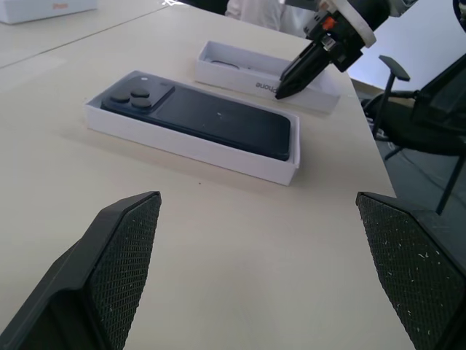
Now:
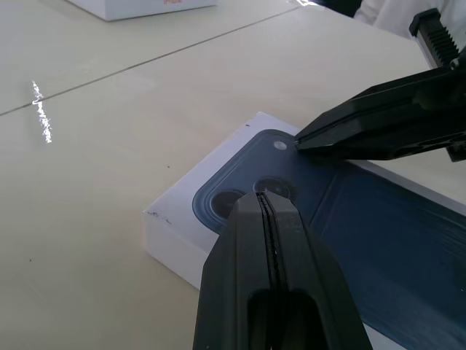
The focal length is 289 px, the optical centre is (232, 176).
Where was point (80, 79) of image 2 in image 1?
[7, 61]
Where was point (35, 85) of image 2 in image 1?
out of view
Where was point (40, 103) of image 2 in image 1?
out of view
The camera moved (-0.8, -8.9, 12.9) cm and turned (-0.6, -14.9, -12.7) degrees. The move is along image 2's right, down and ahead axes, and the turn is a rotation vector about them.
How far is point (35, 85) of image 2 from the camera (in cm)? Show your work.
Match in image 1: out of view, so can't triangulate
Depth by eye: about 18.8 cm
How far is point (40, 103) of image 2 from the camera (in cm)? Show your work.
Match in image 1: out of view, so can't triangulate
Depth by eye: about 17.7 cm
